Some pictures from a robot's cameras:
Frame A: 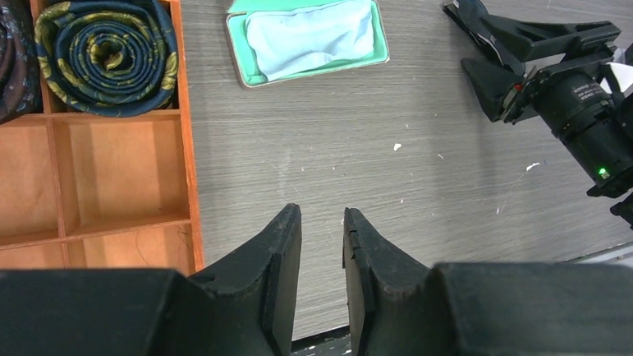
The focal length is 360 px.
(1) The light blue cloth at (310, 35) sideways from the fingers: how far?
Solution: Left 13 mm
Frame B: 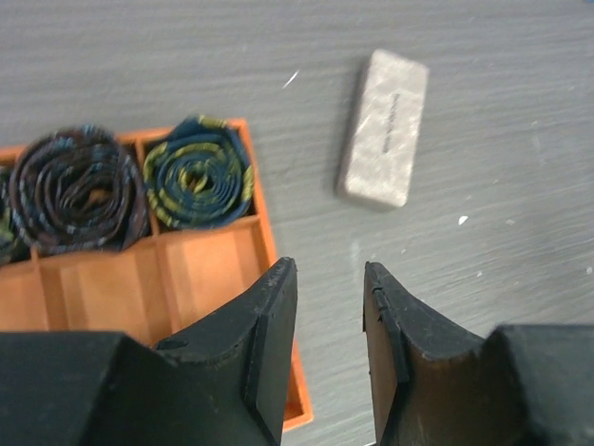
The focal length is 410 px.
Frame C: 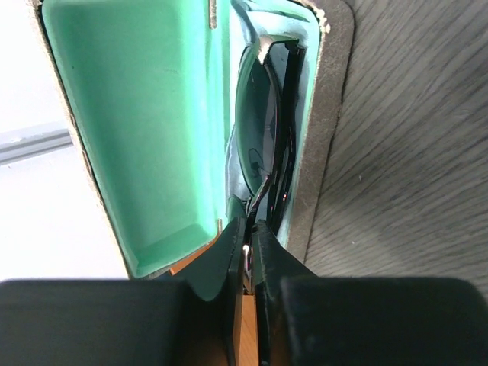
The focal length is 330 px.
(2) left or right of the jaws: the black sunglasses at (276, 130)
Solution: Right
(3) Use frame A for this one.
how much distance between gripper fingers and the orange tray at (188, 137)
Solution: 162 mm
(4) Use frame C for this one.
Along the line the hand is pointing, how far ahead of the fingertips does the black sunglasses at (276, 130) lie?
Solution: 18 mm
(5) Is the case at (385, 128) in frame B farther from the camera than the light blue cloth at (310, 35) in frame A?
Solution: Yes
